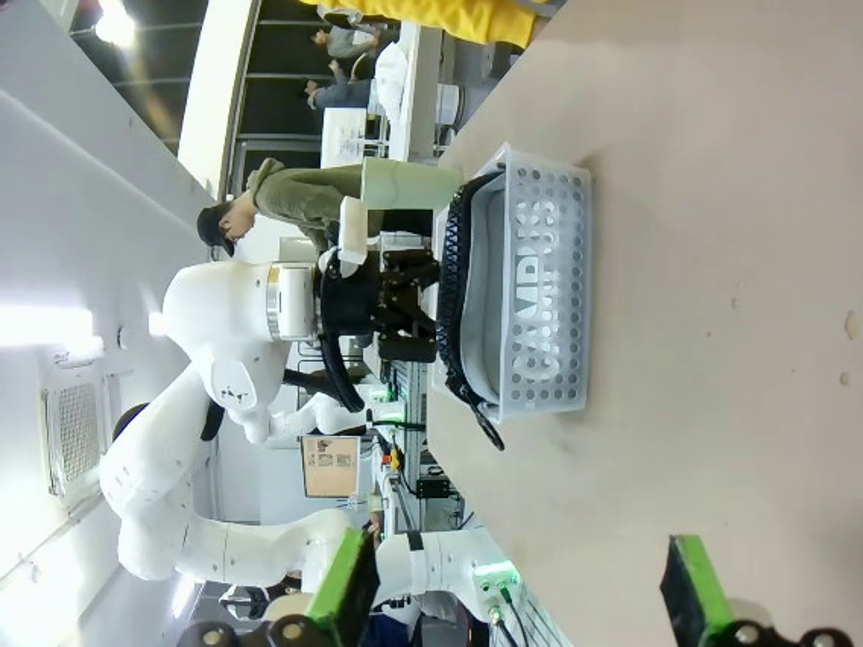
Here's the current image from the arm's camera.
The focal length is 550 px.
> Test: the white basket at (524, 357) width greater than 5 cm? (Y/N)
Y
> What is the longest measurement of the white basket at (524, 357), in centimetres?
20.0
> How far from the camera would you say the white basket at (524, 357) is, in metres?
0.423
